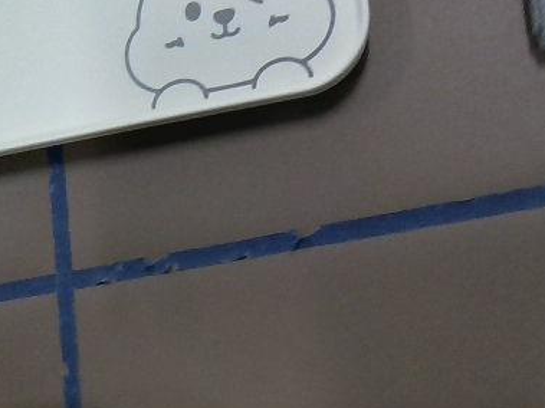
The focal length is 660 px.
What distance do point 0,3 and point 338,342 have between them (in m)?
0.271

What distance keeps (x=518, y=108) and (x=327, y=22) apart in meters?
0.101

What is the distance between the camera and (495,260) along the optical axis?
11.28 inches

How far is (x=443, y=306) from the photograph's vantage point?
29.0 centimetres

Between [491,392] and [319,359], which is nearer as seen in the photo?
[491,392]

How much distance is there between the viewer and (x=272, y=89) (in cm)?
32.2

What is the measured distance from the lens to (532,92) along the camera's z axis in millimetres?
294

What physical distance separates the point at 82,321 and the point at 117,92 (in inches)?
4.73

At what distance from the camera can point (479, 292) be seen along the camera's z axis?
28.6 centimetres

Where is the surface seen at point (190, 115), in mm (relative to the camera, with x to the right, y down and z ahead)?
(-40, -43, 334)

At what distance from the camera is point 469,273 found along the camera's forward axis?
0.948ft

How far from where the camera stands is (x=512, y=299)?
0.923 feet

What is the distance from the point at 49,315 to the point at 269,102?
0.158 metres

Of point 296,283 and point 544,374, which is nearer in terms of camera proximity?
point 544,374

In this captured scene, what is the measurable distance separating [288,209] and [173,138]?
0.073 meters

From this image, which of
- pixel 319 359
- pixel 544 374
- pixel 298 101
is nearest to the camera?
pixel 544 374

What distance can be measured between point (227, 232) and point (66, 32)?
0.486 ft

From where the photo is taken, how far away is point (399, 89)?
1.029ft

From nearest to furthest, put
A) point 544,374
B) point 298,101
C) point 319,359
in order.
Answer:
point 544,374
point 319,359
point 298,101

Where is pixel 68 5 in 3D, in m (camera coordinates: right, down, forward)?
(-0.111, -0.109, 0.379)

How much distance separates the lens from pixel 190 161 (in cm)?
34.1

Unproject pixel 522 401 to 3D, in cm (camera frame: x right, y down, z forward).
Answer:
(10.6, 8.4, 27.3)

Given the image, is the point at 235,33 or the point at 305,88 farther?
the point at 235,33
